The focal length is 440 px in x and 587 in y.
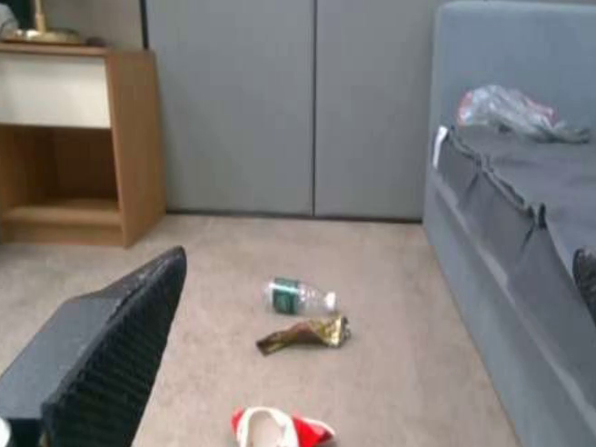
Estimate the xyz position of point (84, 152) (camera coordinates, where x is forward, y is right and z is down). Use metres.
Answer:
(1.668, -0.755, -0.188)

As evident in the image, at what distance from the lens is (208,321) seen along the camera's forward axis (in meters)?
1.045

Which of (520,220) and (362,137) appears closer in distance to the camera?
(520,220)

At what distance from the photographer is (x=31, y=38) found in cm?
138.3

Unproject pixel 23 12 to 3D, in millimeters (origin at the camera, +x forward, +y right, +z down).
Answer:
(1612, -922, -533)

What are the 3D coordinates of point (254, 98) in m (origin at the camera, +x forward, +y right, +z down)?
(1.642, -0.151, -0.337)

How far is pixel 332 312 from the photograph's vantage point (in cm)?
107.1

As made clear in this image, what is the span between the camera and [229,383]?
2.774 ft

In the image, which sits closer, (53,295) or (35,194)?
(53,295)

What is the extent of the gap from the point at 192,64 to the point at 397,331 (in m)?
1.062

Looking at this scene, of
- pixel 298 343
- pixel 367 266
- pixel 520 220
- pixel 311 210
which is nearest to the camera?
pixel 520 220

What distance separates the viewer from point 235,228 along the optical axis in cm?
157.4

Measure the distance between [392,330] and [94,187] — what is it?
1213 mm

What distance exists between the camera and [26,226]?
1515mm

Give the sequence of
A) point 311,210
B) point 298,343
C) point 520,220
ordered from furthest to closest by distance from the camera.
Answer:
1. point 311,210
2. point 298,343
3. point 520,220

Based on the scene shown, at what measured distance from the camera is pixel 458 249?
3.376ft

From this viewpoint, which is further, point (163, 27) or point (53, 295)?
point (163, 27)

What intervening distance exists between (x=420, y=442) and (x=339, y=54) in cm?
112.5

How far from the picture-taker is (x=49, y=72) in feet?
4.415

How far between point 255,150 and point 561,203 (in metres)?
1.237

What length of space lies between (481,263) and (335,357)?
1.084 ft

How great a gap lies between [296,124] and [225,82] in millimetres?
275

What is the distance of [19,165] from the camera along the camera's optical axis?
4.991 feet
